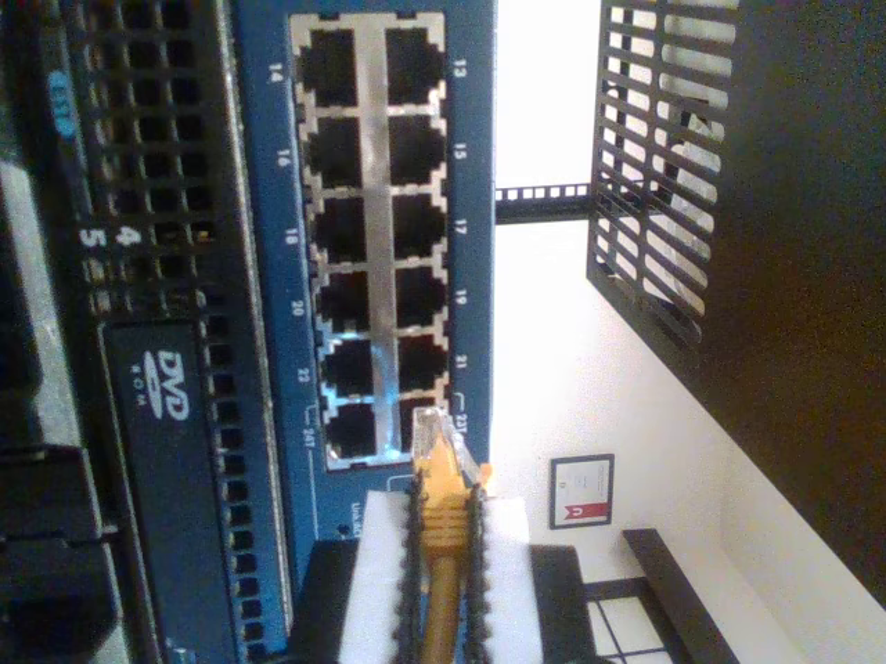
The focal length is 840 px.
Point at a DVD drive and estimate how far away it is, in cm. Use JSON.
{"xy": [175, 458], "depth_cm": 15.5}
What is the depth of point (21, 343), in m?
0.139
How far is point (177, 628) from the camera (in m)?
0.169
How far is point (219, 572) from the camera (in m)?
0.166
